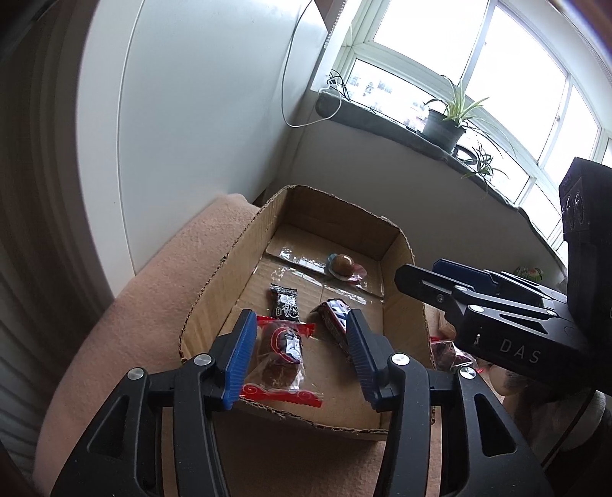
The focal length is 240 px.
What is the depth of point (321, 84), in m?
0.671
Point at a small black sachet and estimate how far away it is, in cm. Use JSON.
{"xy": [285, 302], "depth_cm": 21.4}
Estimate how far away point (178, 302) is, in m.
0.190
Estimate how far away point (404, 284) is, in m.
0.139
